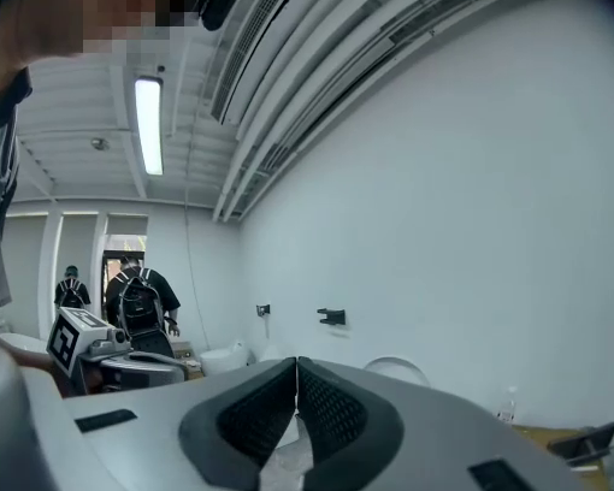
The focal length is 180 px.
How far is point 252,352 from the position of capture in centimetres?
224.7

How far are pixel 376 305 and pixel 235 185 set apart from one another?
2120 mm

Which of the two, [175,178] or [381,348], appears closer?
[381,348]

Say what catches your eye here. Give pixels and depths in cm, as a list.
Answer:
- lid (396,371): 53.9 cm

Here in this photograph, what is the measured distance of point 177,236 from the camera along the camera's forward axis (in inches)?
97.75

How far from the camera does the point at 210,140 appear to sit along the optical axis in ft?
5.63

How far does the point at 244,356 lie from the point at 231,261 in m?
1.50

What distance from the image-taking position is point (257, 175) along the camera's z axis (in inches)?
90.87

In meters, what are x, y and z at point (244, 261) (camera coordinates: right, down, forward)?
(-0.945, 0.238, 2.678)

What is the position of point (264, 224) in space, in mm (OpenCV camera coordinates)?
(-514, -260, 2177)

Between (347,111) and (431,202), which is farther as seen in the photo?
(347,111)

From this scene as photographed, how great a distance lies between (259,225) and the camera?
7.575ft

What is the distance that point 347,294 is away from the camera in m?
1.07

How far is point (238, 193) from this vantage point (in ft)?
7.22

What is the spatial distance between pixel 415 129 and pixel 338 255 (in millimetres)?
833

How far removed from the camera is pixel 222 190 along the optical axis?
2124 mm

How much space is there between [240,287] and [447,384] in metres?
2.81

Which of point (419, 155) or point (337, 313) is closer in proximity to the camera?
point (419, 155)
